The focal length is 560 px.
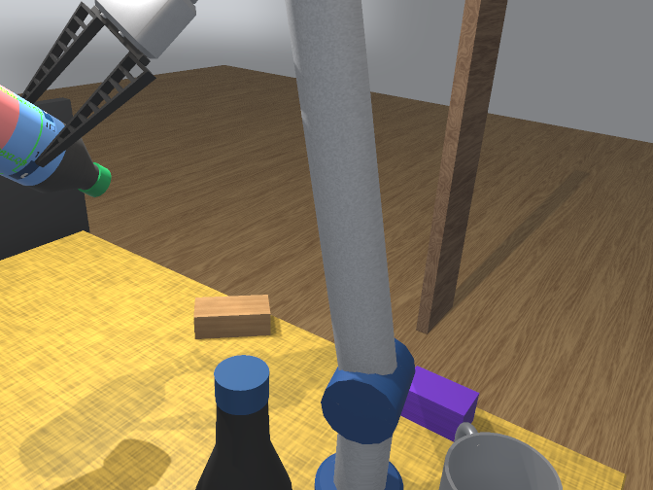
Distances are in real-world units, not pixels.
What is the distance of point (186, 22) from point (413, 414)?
1.436 feet

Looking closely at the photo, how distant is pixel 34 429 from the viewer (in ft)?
1.85

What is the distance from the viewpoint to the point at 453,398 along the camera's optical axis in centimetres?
58.3

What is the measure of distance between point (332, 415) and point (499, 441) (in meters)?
0.16

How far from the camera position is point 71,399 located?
60.6 cm

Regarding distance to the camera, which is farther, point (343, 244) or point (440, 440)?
point (440, 440)

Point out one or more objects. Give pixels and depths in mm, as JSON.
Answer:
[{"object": "mug", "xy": [495, 464], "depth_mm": 493}, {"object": "block", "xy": [231, 316], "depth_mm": 705}]

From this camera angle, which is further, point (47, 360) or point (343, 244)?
point (47, 360)

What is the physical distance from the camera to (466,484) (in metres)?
0.51

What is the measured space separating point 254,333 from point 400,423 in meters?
0.23

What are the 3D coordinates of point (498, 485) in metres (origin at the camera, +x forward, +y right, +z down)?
(0.501, 0.153, 0.215)

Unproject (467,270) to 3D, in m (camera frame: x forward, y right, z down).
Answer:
(2.241, 0.564, 0.103)

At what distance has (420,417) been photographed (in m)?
0.59

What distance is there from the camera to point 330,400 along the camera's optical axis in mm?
418

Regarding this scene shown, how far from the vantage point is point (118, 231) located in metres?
2.39

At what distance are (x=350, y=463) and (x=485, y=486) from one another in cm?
14.2

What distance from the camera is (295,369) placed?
66.9cm
